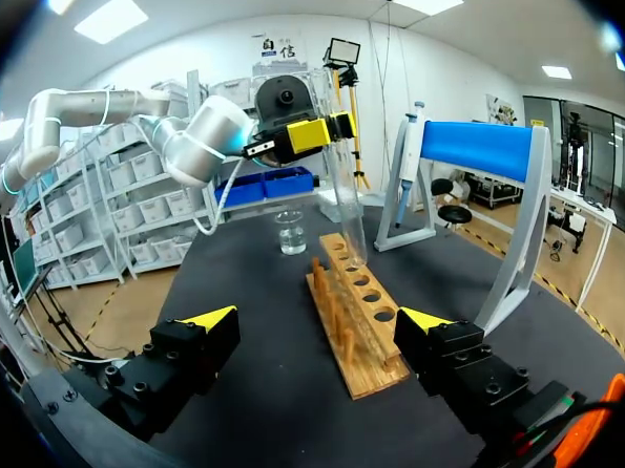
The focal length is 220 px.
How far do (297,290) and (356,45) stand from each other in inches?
75.17

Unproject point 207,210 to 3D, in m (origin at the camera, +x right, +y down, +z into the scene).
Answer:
(-0.926, -0.206, 1.794)

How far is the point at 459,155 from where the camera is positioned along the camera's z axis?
252 millimetres

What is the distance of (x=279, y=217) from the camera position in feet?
1.639

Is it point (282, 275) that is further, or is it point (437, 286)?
point (282, 275)

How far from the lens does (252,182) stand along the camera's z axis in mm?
2135

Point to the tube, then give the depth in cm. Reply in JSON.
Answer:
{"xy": [349, 213], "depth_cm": 20.4}

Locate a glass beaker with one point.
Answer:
[289, 234]

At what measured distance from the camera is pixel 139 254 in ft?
5.933

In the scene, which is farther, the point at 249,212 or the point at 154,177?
the point at 249,212

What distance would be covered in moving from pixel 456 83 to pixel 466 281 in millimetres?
3723

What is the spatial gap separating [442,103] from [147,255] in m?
4.233

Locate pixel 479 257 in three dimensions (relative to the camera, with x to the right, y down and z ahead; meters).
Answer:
(0.354, 0.051, 0.372)

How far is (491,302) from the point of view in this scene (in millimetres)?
197

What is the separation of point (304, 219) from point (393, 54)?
9.340 ft

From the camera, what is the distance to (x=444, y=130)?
0.275 metres

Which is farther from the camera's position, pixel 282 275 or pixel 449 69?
pixel 449 69

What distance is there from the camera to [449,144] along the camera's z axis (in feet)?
0.887

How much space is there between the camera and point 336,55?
4.272ft

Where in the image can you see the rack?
(361, 317)

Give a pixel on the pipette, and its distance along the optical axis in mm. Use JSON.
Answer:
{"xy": [413, 124], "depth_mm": 310}
